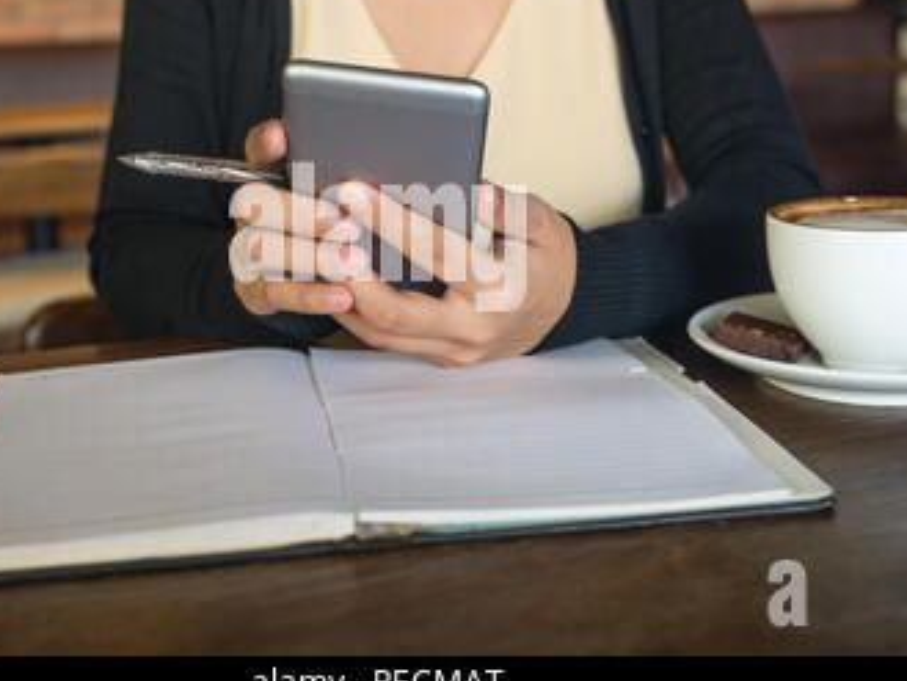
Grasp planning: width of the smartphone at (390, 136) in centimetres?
9.1
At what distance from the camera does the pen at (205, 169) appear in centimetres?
85.0
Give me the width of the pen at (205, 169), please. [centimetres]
0.9
